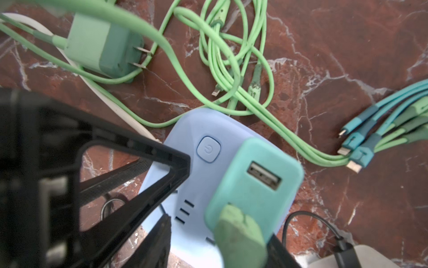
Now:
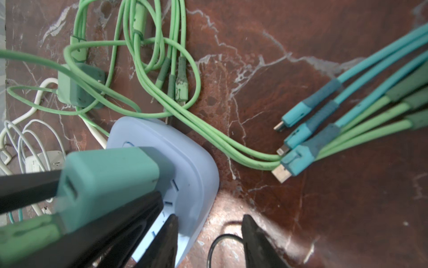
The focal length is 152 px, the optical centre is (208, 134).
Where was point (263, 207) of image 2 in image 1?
[322, 186]
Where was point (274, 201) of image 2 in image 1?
[330, 180]
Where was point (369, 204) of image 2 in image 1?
[386, 177]
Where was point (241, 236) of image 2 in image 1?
[301, 213]
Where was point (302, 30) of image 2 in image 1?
[355, 62]
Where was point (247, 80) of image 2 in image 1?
[316, 86]
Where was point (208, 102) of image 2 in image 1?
[281, 97]
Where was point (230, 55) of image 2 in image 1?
[304, 63]
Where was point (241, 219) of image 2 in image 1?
[302, 198]
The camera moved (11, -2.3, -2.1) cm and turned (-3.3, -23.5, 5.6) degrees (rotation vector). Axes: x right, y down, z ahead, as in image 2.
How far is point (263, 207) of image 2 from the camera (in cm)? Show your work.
Match in image 1: (322, 186)
Lens distortion: small, but non-square pixels can throw off triangulation
Estimated depth: about 10.4 cm
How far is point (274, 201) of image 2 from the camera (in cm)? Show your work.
Match in image 1: (330, 180)
Lens distortion: small, but non-square pixels can throw off triangulation
Estimated depth: about 10.1 cm
